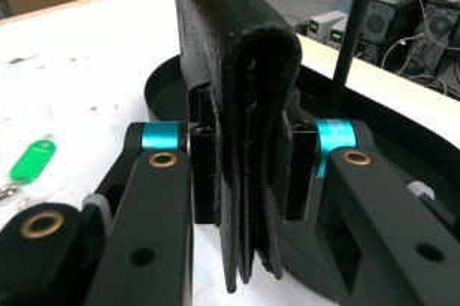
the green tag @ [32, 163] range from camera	266 mm
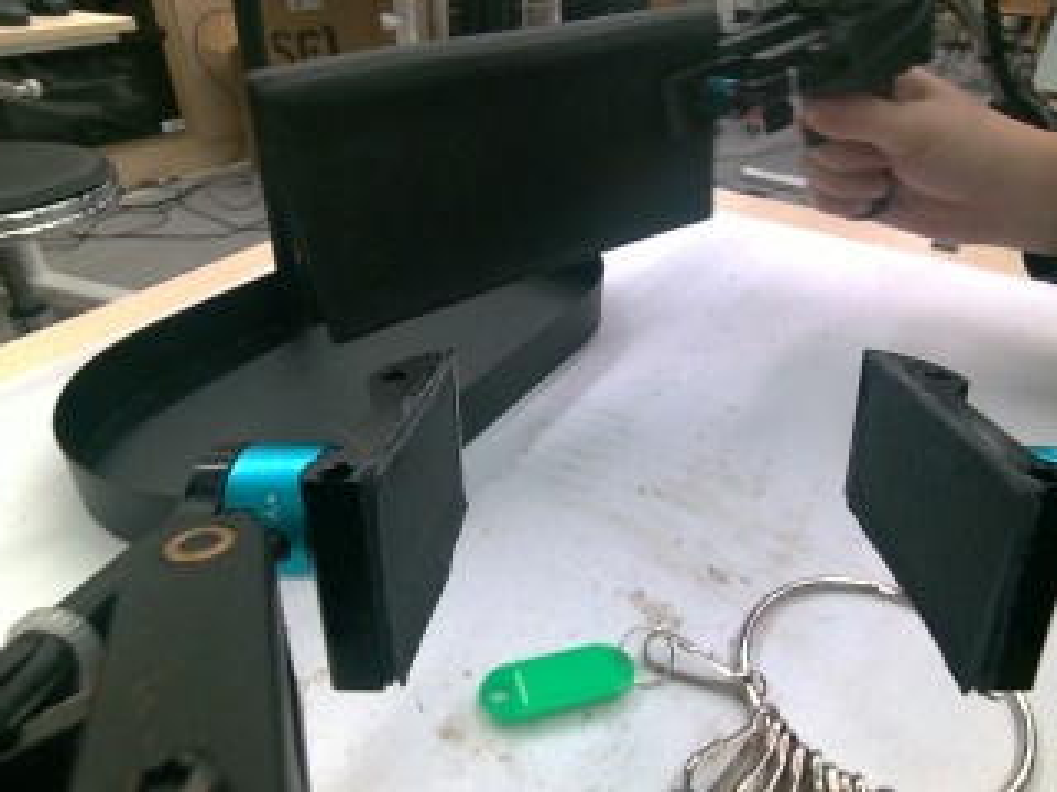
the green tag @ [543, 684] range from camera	216 mm
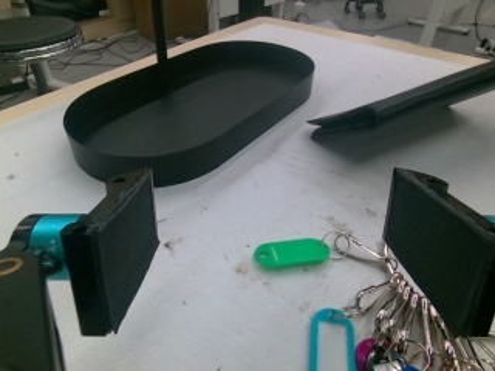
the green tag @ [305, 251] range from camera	212 mm
